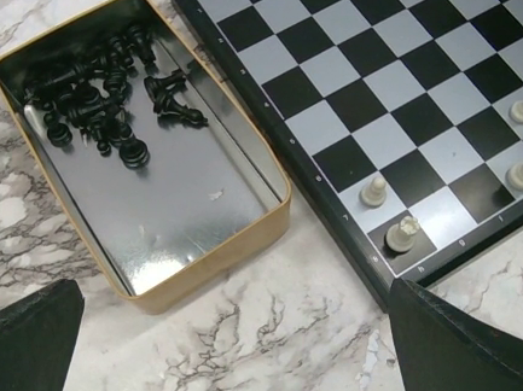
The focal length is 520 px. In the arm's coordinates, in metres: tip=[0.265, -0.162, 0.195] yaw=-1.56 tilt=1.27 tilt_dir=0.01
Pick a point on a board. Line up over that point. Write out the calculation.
Board: pixel (379, 34)
Where the gripper would land: (250, 370)
Error right in the picture ≈ 0.095 m
Error up in the picture ≈ 0.230 m
Picture right, in the arm's axes = (cos(yaw), sin(yaw)) = (cos(-1.56), sin(-1.56)) = (0.011, -1.000)
Picture up, in the arm's axes = (-sin(yaw), cos(yaw)) = (1.000, 0.011)
Move = error right × picture right + error up × picture up = 0.095 × (0.011, -1.000) + 0.230 × (1.000, 0.011) = (0.231, -0.092) m
New position = tip + move = (0.265, -0.162) + (0.231, -0.092) = (0.496, -0.254) m
Distance to move = √(0.231² + (-0.092)²) = 0.249 m
Already lined up (within 0.02 m)? 0.249 ≥ 0.02, so no
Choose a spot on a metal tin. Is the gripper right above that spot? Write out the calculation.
Metal tin: pixel (176, 217)
Where the gripper would land: (250, 370)
Error right in the picture ≈ -0.048 m
Error up in the picture ≈ 0.098 m
Picture right, in the arm's axes = (cos(yaw), sin(yaw)) = (cos(-1.56), sin(-1.56)) = (0.011, -1.000)
Picture up, in the arm's axes = (-sin(yaw), cos(yaw)) = (1.000, 0.011)
Move = error right × picture right + error up × picture up = -0.048 × (0.011, -1.000) + 0.098 × (1.000, 0.011) = (0.097, 0.049) m
New position = tip + move = (0.265, -0.162) + (0.097, 0.049) = (0.362, -0.113) m
Distance to move = √(0.097² + 0.049²) = 0.109 m
Lined up (within 0.02 m)? 0.109 ≥ 0.02, so no
